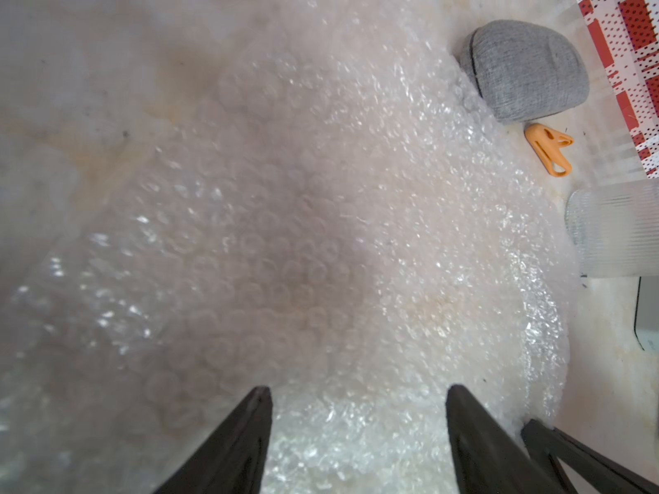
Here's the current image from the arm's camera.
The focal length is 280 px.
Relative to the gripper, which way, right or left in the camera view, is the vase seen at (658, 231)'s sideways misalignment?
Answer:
right
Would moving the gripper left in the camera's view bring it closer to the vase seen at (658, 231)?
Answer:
no
